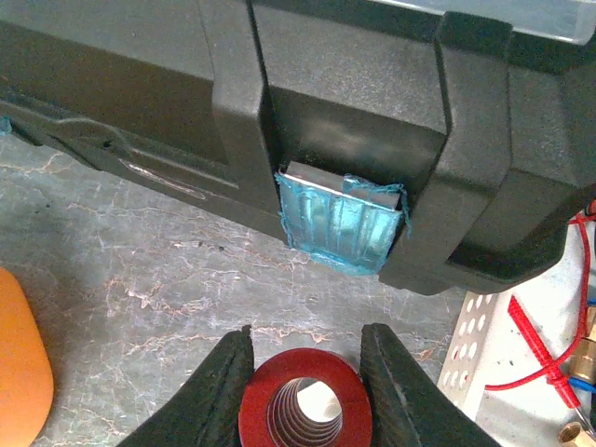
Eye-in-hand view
What is the range offset of the surface at 88,264 behind the surface at 401,20? Reply in plain English. by 7 in
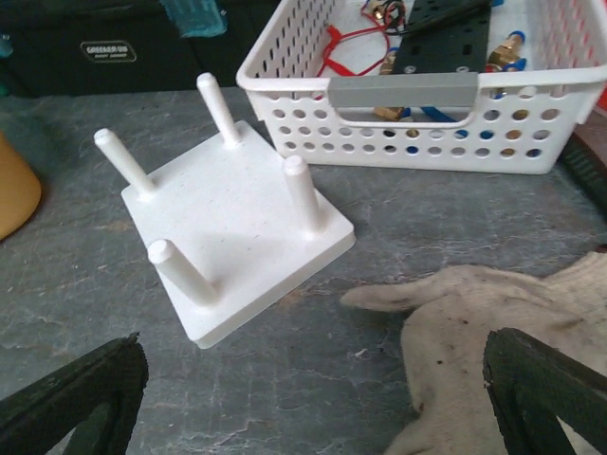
What is the range offset of the surface at 431,364 behind the surface at 55,407? Reply in plain English. by 4 in
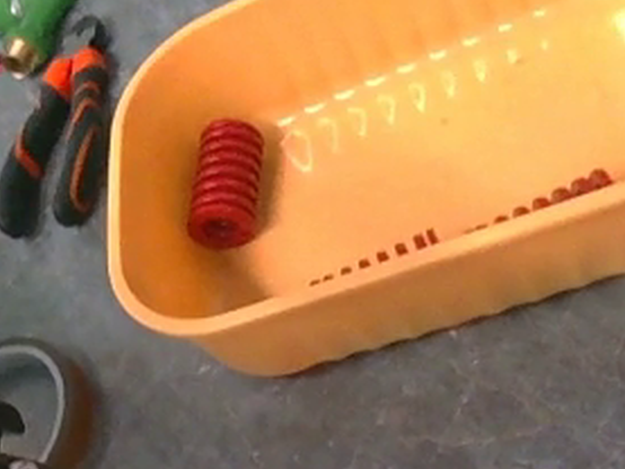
What is the range offset of the surface at 483,183 behind the surface at 377,465? Reply in plain English. by 2 in
